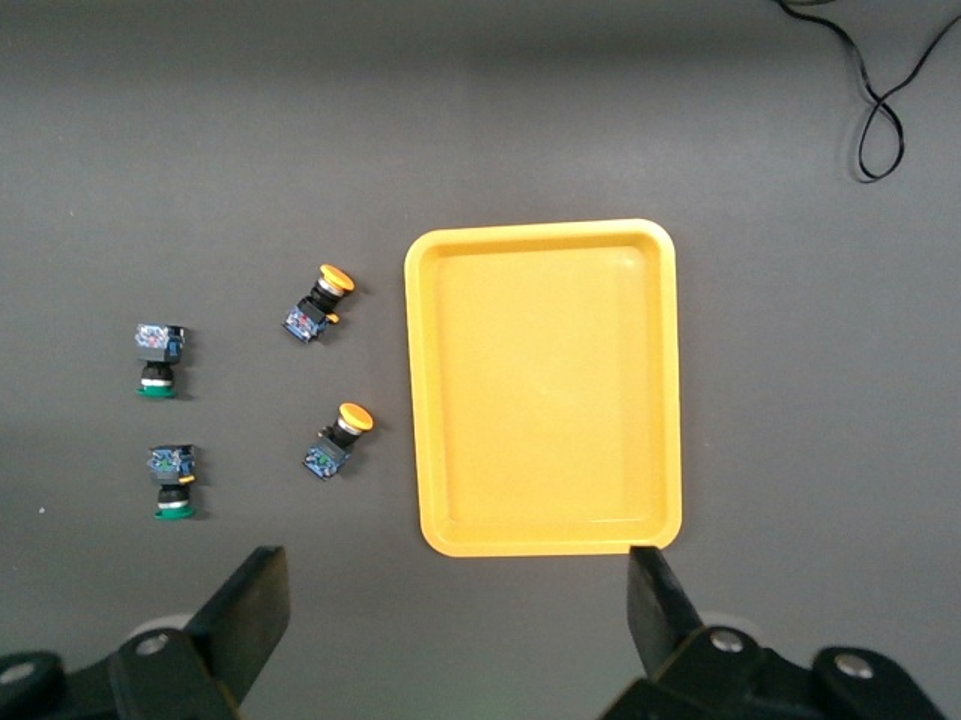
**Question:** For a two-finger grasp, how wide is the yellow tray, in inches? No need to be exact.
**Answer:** Looks like 11 inches.

